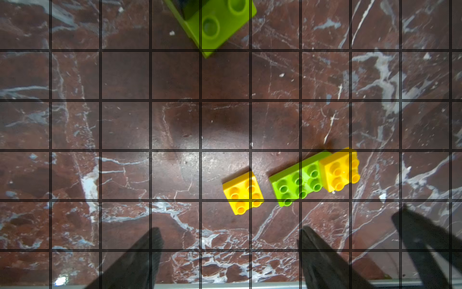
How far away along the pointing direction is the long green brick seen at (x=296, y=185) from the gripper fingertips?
5.9 cm
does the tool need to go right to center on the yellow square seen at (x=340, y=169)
yes
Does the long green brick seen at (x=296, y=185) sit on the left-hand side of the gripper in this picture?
no
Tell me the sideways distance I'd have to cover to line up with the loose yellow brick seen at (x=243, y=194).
right by 1.2 cm
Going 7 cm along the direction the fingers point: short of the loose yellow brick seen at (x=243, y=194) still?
no
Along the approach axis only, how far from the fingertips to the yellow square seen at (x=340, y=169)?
6.1 cm
